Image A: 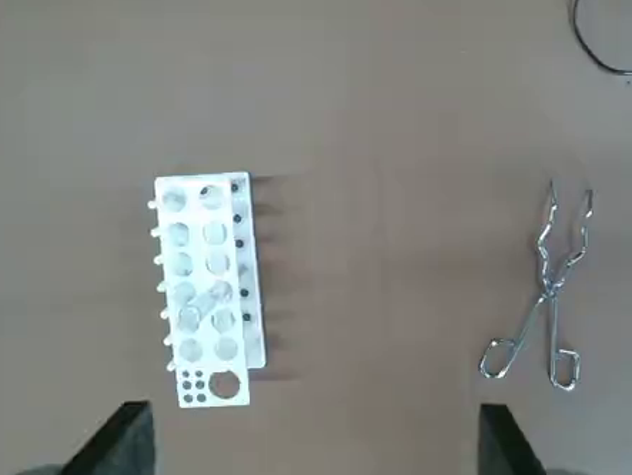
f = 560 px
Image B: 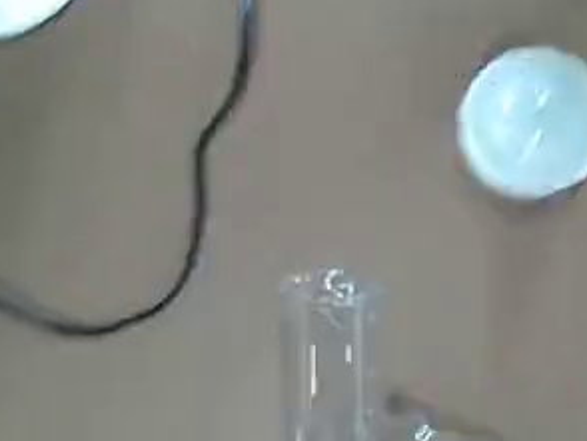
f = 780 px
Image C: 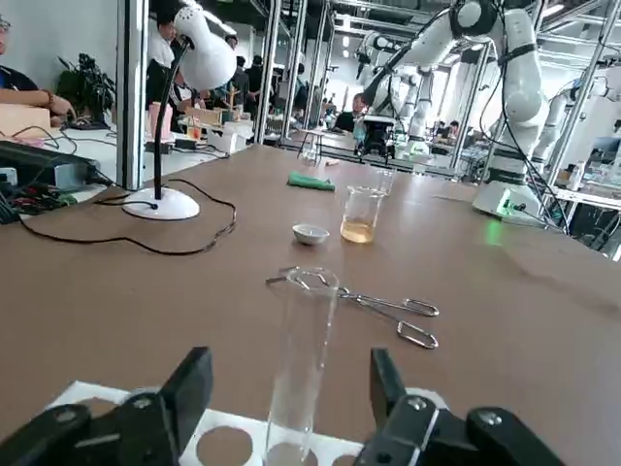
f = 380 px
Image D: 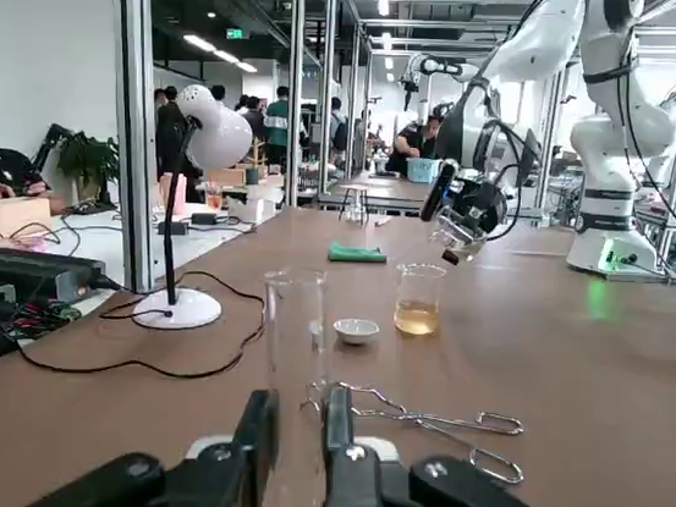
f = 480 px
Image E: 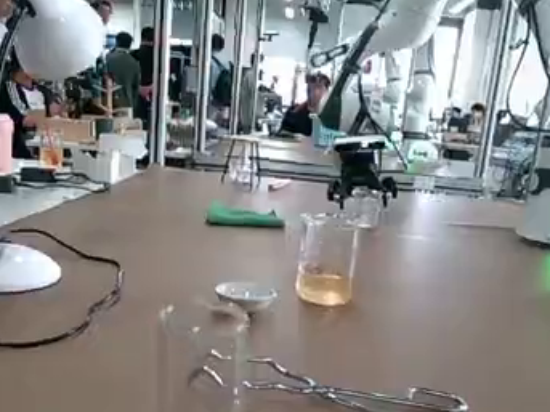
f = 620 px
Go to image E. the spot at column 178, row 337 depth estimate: 0.121 meters.
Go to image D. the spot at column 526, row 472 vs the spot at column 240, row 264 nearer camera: The spot at column 526, row 472.
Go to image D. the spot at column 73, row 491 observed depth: 0.093 meters.
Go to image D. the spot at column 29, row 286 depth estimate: 0.748 meters.
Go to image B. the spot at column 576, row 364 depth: 0.384 meters.
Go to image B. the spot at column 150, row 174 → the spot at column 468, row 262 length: 0.170 meters.
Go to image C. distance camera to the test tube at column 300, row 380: 0.132 meters.
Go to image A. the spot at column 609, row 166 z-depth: 0.570 meters.
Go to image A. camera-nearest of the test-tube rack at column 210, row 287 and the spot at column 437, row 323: The test-tube rack at column 210, row 287.
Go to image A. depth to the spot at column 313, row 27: 0.570 meters.
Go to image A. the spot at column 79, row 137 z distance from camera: 0.610 meters.
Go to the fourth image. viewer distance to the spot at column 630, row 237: 1.180 meters.
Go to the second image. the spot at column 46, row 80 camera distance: 0.418 meters.
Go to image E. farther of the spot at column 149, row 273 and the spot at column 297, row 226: The spot at column 297, row 226.
